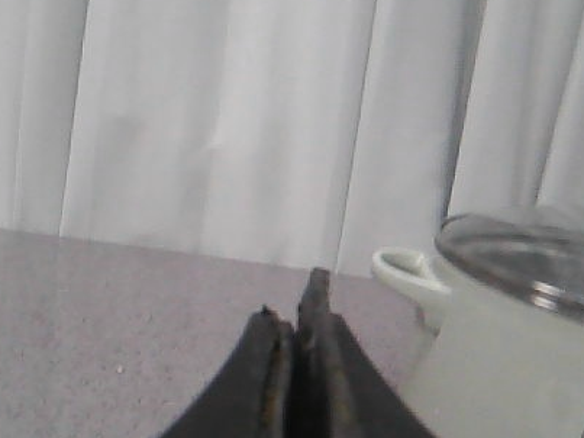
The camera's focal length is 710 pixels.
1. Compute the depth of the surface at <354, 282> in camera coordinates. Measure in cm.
About 79.2 cm from the camera.
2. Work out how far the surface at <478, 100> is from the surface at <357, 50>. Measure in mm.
Around 143 mm, point to point.
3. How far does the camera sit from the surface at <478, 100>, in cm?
The camera is 76.3 cm from the surface at <478, 100>.
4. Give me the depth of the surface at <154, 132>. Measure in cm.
It's about 78.2 cm away.
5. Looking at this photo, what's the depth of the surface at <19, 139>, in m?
Roughly 0.778 m from the viewpoint.
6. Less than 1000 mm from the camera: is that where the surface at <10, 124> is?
Yep.
